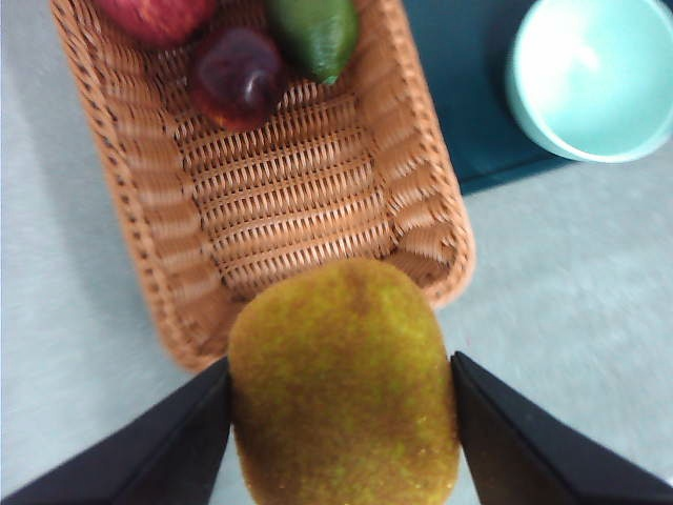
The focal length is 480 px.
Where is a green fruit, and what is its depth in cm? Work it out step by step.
Position in the image: (342, 386)
Endpoints: (232, 393), (451, 378)
Size in the image = √((451 − 232)² + (393 − 378)²) = 220 px
Physical size ≈ 5.3 cm
Depth = focal length × physical size ÷ size in the image = 480 × 5.3 ÷ 220 = 11.6 cm
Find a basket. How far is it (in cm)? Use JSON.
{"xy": [347, 176], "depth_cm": 34.1}
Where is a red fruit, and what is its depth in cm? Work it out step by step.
Position in the image: (237, 76)
Endpoints: (214, 122), (259, 32)
Size in the image = √((259 − 214)² + (122 − 32)²) = 101 px
Physical size ≈ 5.9 cm
Depth = focal length × physical size ÷ size in the image = 480 × 5.9 ÷ 101 = 28.0 cm
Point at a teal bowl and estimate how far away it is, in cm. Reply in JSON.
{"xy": [590, 76], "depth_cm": 36.3}
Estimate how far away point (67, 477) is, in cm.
7.2
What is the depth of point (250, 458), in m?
0.113
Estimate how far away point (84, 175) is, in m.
0.331
